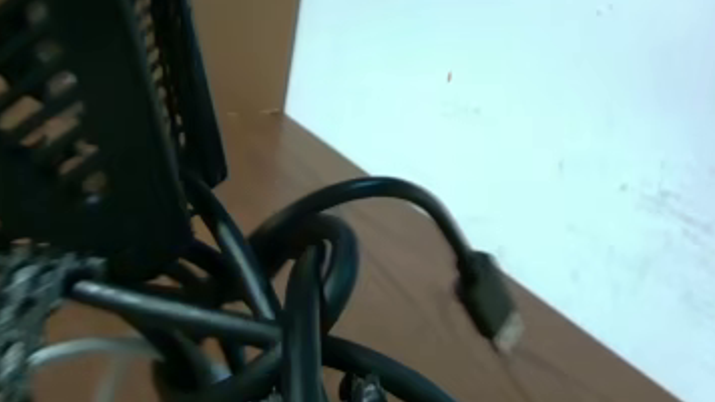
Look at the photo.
The camera's distance to the surface at column 519, row 362 comes out to 0.563 m.
Comparing the surface at column 533, row 206 and the surface at column 629, row 93, the smaller distance from the camera belongs to the surface at column 629, row 93.
The distance from the surface at column 691, row 350 to the surface at column 533, row 206 is 0.194 m.
Of the surface at column 382, row 29 and the surface at column 450, row 358, the one sitting further away is the surface at column 382, row 29.
As the crow flies, the surface at column 450, row 358 to the surface at column 519, row 362 is 0.061 m.
The image puts the surface at column 691, row 350 at a depth of 0.552 m.
Seen from the camera, the surface at column 651, row 141 lies at a depth of 0.564 m.
